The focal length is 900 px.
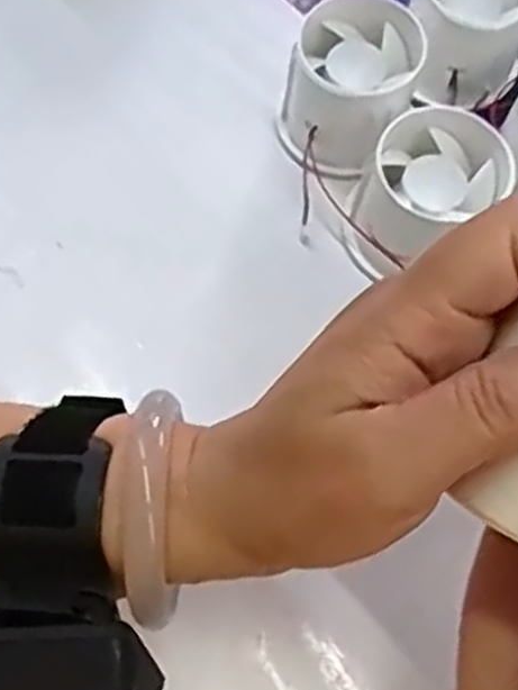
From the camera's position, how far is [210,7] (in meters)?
0.421

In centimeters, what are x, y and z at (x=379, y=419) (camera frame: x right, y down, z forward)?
(2.8, 1.8, 21.2)

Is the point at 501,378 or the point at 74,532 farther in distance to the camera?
the point at 74,532

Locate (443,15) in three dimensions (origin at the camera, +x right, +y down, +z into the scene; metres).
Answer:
(0.074, -0.133, 0.370)

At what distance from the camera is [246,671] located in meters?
0.305

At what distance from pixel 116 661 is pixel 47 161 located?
0.227 metres

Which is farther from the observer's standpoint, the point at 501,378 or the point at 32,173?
the point at 32,173

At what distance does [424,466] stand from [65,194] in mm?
227

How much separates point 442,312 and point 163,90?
0.754ft

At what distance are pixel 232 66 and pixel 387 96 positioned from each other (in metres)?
0.091

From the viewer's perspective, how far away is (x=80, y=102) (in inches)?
15.53

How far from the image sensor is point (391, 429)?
0.690 ft

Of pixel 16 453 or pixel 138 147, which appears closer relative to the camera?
pixel 16 453

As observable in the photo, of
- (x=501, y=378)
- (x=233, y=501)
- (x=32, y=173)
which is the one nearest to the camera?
(x=501, y=378)

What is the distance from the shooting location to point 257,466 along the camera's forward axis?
0.745 ft

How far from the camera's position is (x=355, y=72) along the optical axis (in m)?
0.365

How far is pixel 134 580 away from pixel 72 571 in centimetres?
1.8

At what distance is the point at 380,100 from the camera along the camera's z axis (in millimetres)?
352

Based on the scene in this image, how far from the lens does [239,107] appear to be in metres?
0.400

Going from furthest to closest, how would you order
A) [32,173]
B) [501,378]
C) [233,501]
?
1. [32,173]
2. [233,501]
3. [501,378]

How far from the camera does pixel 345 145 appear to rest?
0.372 meters

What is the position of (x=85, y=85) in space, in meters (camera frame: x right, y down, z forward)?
(-0.078, -0.116, 0.399)

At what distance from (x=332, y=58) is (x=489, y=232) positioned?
0.177 meters
